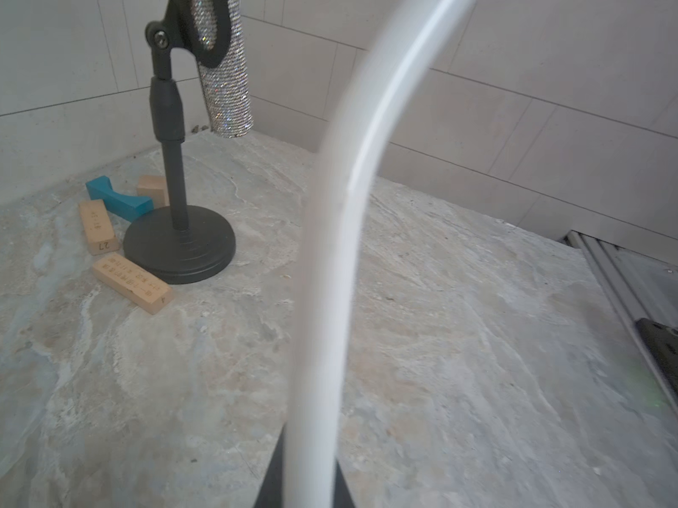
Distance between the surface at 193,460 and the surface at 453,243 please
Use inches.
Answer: 16.3
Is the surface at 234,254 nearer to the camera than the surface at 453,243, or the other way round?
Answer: surface at 234,254
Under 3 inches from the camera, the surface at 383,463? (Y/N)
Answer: N.
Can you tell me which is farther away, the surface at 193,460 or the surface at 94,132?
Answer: surface at 94,132
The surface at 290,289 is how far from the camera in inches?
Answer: 11.6
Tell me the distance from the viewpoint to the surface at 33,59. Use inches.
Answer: 11.0
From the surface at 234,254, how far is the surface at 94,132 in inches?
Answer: 11.0
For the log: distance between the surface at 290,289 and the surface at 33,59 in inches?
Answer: 14.6
